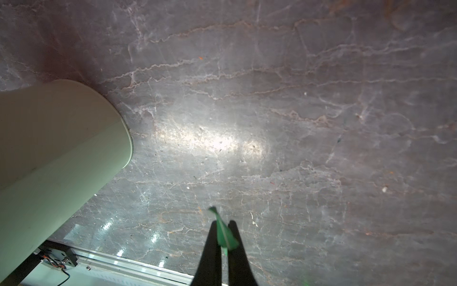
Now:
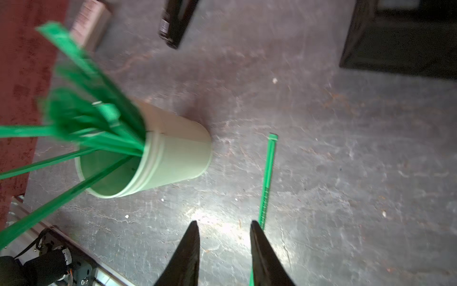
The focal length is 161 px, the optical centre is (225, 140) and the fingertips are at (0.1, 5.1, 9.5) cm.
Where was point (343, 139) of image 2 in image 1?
[356, 91]
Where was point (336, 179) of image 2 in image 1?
[328, 154]
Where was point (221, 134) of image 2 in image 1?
[131, 99]
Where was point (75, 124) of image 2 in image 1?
out of view
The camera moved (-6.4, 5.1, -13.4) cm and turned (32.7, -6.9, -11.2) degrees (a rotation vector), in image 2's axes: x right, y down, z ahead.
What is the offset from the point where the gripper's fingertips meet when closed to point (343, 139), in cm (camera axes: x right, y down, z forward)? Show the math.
In image 1: (356, 91)
Lens distortion: small
Corrected for the turn = (356, 91) rotated by (-32.7, 6.9, 11.2) degrees = (397, 218)
Parallax in y = 218 - 139 = 79 px
Pixels from centre = 218 - 140 = 78 px
Depth = (focal length * move down - pixels from centre * move ahead) / parallax = (161 * 5.1 - 78 * (-13.4)) / 79 = (821.1 - (-1045.2)) / 79 = 1866.3 / 79 = 23.6 cm
Right of the camera = (x - centre x) * depth / focal length = (343 - 225) * 23.6 / 161 = 17.3 cm
Down from the camera = (y - centre y) * depth / focal length = (139 - 140) * 23.6 / 161 = -0.1 cm
From the fingertips = (right, down, depth) - fingertips = (17.3, -0.1, 23.6) - (0.1, 5.1, 9.5) = (17.2, -5.2, 14.1) cm
Would the fingertips close on that exact spot? no
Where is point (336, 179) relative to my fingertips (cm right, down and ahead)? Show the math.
In image 1: (328, 154)
Lens distortion: small
Corrected for the turn = (328, 154) rotated by (-32.7, 6.9, 11.2) degrees = (381, 308)
Parallax in y = 308 - 179 = 129 px
Pixels from centre = 308 - 140 = 168 px
Depth = (focal length * move down - pixels from centre * move ahead) / parallax = (161 * 5.1 - 168 * (-13.4)) / 129 = (821.1 - (-2251.2)) / 129 = 3072.3 / 129 = 23.8 cm
Right of the camera: about 16.4 cm
Down from the camera: about 5.4 cm
From the fingertips = (right, down, depth) - fingertips = (16.4, 5.4, 23.8) - (0.1, 5.1, 9.5) = (16.3, 0.3, 14.3) cm
Would the fingertips close on that exact spot? no
